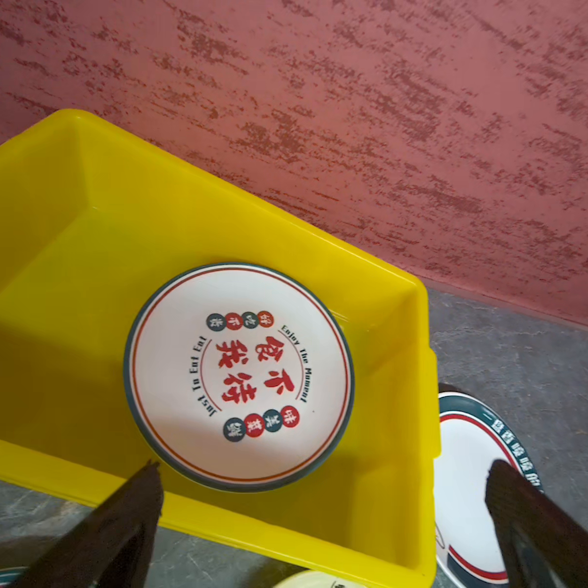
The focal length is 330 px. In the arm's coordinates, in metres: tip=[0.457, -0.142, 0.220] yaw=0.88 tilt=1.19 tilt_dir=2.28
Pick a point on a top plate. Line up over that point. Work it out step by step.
Top plate: pixel (241, 370)
Spot straight below the gripper: (238, 529)
Offset right in the picture ≈ 0.000 m
Offset up in the picture ≈ 0.118 m
Picture right, in the arm's axes = (cos(yaw), sin(yaw)) = (cos(0.88), sin(0.88)) = (0.637, 0.771)
Picture up, in the arm's axes = (-sin(yaw), cos(yaw)) = (-0.771, 0.637)
Move = offset right × picture right + offset up × picture up = 0.000 × (0.637, 0.771) + 0.118 × (-0.771, 0.637) = (-0.091, 0.075) m
Goal = tip + move = (0.457, -0.142) + (-0.091, 0.075) = (0.366, -0.067) m
Distance to move = √((-0.091)² + 0.075²) = 0.118 m
Lined up to begin with (within 0.02 m)? 0.118 ≥ 0.02, so no
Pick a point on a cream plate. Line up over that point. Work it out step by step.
Cream plate: pixel (479, 439)
Spot straight below the gripper: (238, 529)
Offset right in the picture ≈ 0.285 m
Offset up in the picture ≈ 0.098 m
Picture right, in the arm's axes = (cos(yaw), sin(yaw)) = (cos(0.88), sin(0.88)) = (0.637, 0.771)
Picture up, in the arm's axes = (-sin(yaw), cos(yaw)) = (-0.771, 0.637)
Move = offset right × picture right + offset up × picture up = 0.285 × (0.637, 0.771) + 0.098 × (-0.771, 0.637) = (0.106, 0.282) m
Goal = tip + move = (0.457, -0.142) + (0.106, 0.282) = (0.563, 0.140) m
Distance to move = √(0.106² + 0.282²) = 0.301 m
Lined up to begin with (within 0.02 m)? 0.301 ≥ 0.02, so no
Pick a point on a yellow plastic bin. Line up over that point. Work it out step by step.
Yellow plastic bin: pixel (15, 258)
Spot straight below the gripper: (238, 529)
Offset right in the picture ≈ -0.197 m
Offset up in the picture ≈ 0.176 m
Picture right, in the arm's axes = (cos(yaw), sin(yaw)) = (cos(0.88), sin(0.88)) = (0.637, 0.771)
Picture up, in the arm's axes = (-sin(yaw), cos(yaw)) = (-0.771, 0.637)
Move = offset right × picture right + offset up × picture up = -0.197 × (0.637, 0.771) + 0.176 × (-0.771, 0.637) = (-0.261, -0.040) m
Goal = tip + move = (0.457, -0.142) + (-0.261, -0.040) = (0.196, -0.182) m
Distance to move = √((-0.261)² + (-0.040)²) = 0.264 m
Lined up to begin with (within 0.02 m)? 0.264 ≥ 0.02, so no
